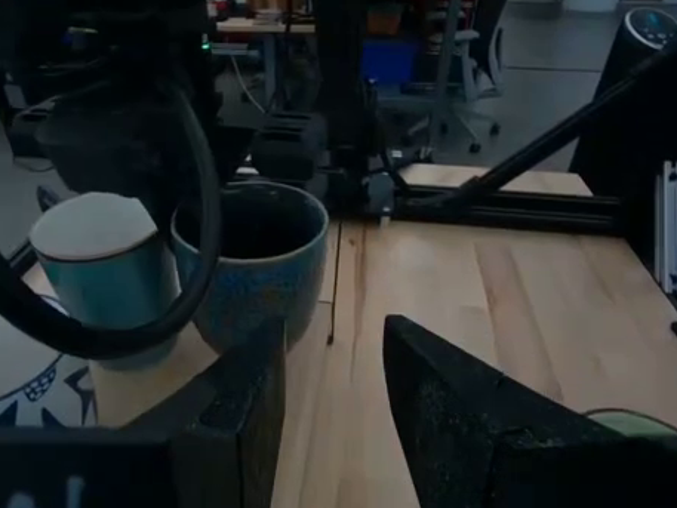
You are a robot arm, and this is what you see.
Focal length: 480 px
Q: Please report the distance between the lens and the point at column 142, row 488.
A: 0.034 m
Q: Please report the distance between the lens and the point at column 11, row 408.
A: 0.220 m
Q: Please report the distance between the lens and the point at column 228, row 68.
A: 3.392 m
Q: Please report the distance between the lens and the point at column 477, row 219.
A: 0.651 m
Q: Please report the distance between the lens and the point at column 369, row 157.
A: 0.635 m
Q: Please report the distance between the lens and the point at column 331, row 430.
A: 0.384 m
